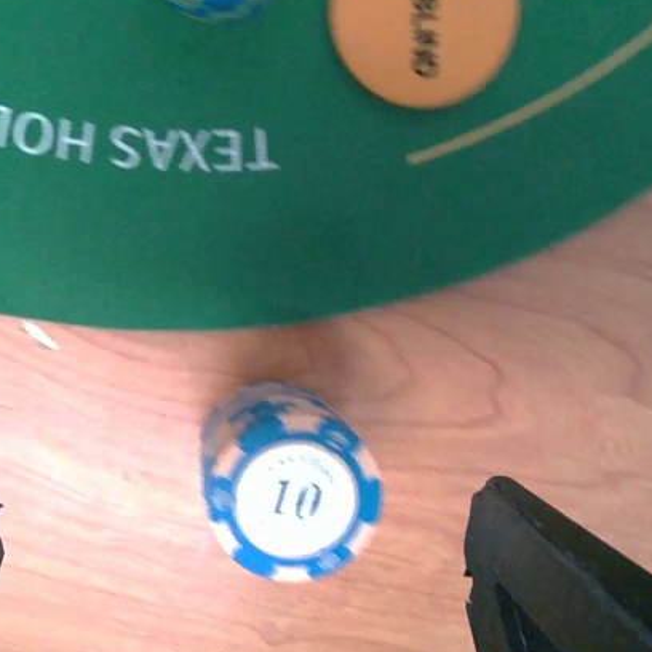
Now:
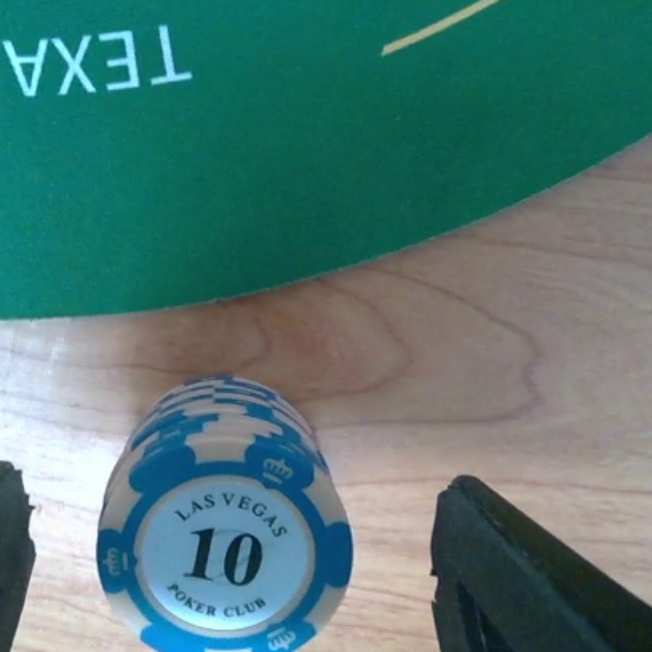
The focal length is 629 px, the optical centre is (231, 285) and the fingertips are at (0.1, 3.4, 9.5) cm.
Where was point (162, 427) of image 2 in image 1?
[250, 408]
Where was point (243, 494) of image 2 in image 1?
[314, 456]
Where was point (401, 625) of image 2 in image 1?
[392, 581]
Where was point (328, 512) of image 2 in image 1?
[368, 471]
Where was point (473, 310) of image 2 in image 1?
[459, 345]
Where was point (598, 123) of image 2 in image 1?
[547, 220]
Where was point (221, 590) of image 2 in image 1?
[291, 523]
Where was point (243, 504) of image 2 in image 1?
[314, 463]
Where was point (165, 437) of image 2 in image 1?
[257, 414]
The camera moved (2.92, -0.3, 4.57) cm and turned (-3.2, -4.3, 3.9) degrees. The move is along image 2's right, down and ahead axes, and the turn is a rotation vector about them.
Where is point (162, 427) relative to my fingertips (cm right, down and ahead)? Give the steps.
Match in image 1: (250, 408)
Lens distortion: small
With the camera's turn undone = (250, 408) rotated by (3.2, 4.3, -3.9) degrees = (304, 369)
Shift in x = 304 - 162 = 142 px
Pixels from centre = 304 - 231 = 73 px
Depth = (focal length × move right - pixels from centre × move ahead) / shift = (629 × 2.92 - 73 × 4.57) / 142 = (1836.68 - 333.61) / 142 = 1503.07 / 142 = 10.6 cm
Right of the camera = (x - centre x) × depth / focal length = (162 - 231) × 10.6 / 629 = -1.2 cm
Down from the camera = (y - centre y) × depth / focal length = (427 - 285) × 10.6 / 629 = 2.4 cm
Offset = (right, down, depth) - fingertips = (-1.2, 2.4, 10.6) - (0.1, 3.4, 9.5) = (-1.3, -1.0, 1.1) cm
Between the fingers? maybe
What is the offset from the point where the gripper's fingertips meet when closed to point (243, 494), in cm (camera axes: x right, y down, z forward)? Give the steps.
Match in image 1: (314, 456)
Lens distortion: small
With the camera's turn undone = (314, 456) rotated by (3.2, 4.3, -3.9) degrees = (371, 413)
Shift in x = 371 - 243 = 128 px
Pixels from centre = 371 - 231 = 140 px
Depth = (focal length × move right - pixels from centre × move ahead) / shift = (629 × 2.92 - 140 × 4.57) / 128 = (1836.68 - 639.8) / 128 = 1196.88 / 128 = 9.4 cm
Right of the camera = (x - centre x) × depth / focal length = (243 - 231) × 9.4 / 629 = 0.2 cm
Down from the camera = (y - centre y) × depth / focal length = (494 - 285) × 9.4 / 629 = 3.1 cm
Offset = (right, down, depth) - fingertips = (0.2, 3.1, 9.4) - (0.1, 3.4, 9.5) = (0.1, -0.3, -0.1) cm
Between the fingers? yes
